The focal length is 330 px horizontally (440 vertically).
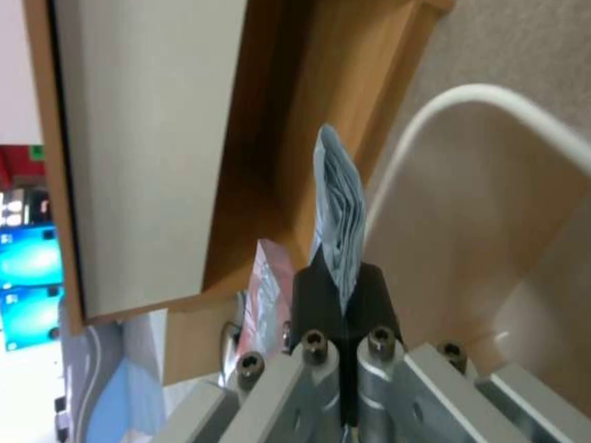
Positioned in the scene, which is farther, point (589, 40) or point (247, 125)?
point (247, 125)

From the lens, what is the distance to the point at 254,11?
653 mm

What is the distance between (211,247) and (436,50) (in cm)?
41.3

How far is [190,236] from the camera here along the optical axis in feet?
1.488

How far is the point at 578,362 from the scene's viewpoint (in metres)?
0.326

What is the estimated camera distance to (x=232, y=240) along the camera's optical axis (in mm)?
597

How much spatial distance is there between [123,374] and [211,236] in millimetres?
5510

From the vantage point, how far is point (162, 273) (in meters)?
0.462

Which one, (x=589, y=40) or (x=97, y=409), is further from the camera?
(x=97, y=409)

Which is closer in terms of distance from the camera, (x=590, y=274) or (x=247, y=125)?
(x=590, y=274)

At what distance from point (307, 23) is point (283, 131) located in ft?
0.525

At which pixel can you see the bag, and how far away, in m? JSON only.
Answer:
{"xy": [337, 204], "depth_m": 0.123}

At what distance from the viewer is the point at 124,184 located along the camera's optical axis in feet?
1.202

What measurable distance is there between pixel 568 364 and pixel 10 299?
20.773 feet

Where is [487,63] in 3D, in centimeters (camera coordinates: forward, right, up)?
(40.1, 23.5, 14.5)

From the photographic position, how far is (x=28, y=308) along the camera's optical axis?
499.5 cm

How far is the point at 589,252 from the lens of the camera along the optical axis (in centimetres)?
31.7

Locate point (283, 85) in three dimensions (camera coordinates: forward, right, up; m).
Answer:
(0.671, -0.023, 0.203)
